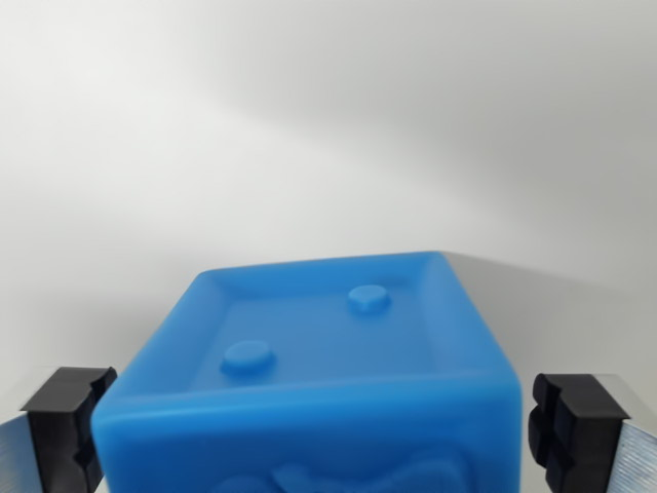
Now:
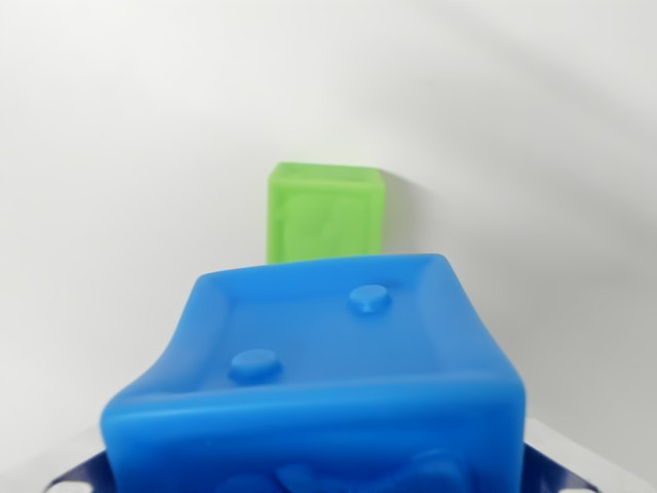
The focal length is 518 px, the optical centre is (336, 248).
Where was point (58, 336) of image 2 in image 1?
out of view
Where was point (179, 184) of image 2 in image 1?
out of view
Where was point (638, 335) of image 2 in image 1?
out of view
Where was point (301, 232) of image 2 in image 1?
out of view
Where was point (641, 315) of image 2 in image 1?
out of view
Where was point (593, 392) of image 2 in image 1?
out of view
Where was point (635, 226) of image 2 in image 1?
out of view
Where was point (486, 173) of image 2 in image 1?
out of view
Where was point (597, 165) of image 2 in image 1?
out of view
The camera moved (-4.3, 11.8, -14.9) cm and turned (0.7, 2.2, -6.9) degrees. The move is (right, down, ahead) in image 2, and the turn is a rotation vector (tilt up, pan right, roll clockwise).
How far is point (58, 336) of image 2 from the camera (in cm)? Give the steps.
Match in image 1: out of view, so can't triangulate
Depth by eye ≈ 30.4 cm
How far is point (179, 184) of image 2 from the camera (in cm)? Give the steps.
Match in image 1: out of view, so can't triangulate
Depth by eye ≈ 28.2 cm
